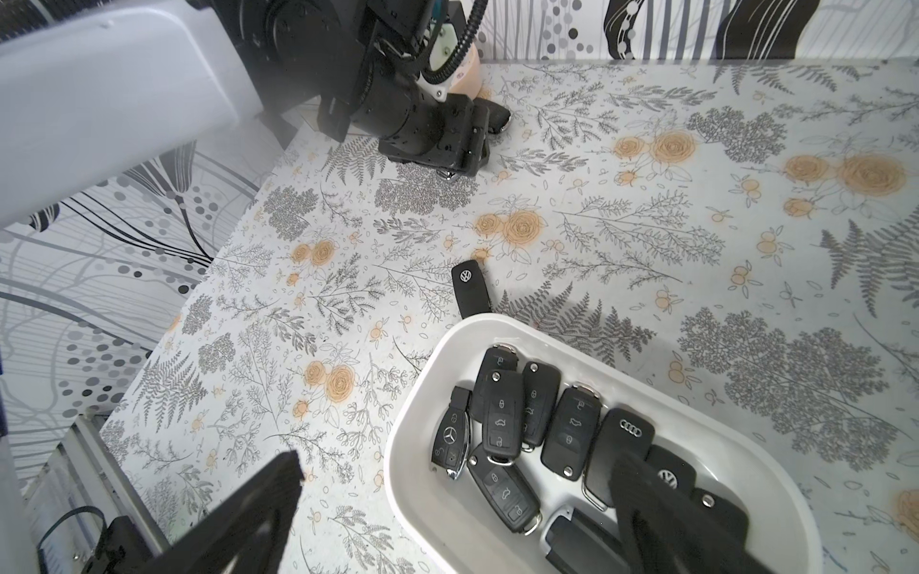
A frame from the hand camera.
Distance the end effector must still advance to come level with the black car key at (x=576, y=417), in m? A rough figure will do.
0.13 m.
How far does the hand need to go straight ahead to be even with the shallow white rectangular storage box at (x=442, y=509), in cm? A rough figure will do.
10 cm.
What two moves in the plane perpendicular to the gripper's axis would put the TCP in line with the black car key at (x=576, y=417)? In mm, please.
Right: 98 mm, down: 118 mm.
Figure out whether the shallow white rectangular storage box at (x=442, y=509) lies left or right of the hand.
Left.
